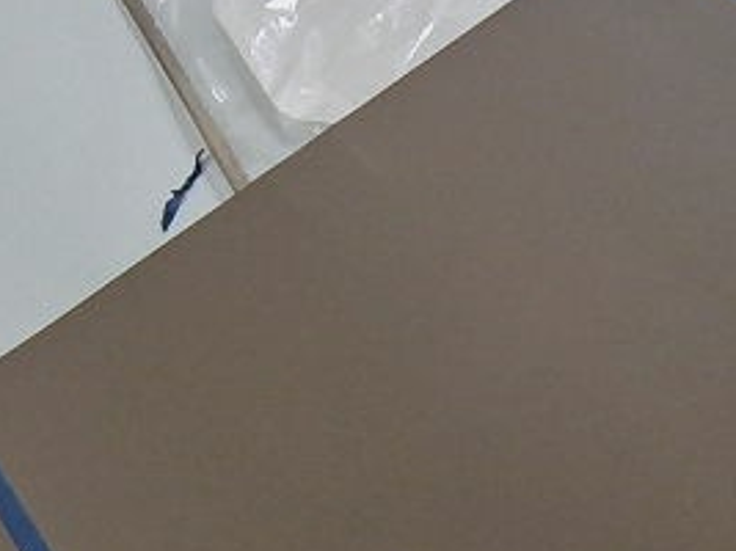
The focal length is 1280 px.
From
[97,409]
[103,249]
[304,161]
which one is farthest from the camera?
[103,249]

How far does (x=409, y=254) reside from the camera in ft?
1.840

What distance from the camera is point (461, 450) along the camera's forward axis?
504 millimetres

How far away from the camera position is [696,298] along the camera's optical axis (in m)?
0.514

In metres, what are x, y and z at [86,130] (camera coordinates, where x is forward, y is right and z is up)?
(0.795, -0.166, 0.086)

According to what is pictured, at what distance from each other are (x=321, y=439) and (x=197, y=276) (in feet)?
0.344

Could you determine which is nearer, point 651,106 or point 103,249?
point 651,106

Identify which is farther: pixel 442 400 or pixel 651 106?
pixel 651 106

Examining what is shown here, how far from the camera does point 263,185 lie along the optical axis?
60.1cm

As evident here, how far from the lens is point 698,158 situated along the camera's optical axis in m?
0.551

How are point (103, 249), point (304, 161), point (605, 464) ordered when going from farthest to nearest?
point (103, 249)
point (304, 161)
point (605, 464)

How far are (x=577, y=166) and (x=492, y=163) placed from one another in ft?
0.128

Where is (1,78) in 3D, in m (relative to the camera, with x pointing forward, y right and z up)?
(0.835, -0.225, 0.122)

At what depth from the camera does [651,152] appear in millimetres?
559

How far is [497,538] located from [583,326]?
0.097m

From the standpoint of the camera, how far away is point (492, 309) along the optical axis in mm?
536

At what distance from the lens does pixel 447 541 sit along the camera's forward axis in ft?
1.592

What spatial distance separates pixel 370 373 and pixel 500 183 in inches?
4.19

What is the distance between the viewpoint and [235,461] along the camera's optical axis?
0.527m

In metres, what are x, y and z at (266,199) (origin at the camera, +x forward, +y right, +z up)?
(0.597, -0.046, 0.034)

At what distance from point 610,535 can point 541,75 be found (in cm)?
23.0

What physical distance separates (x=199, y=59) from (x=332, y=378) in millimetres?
327

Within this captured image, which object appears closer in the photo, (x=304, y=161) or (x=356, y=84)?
(x=304, y=161)
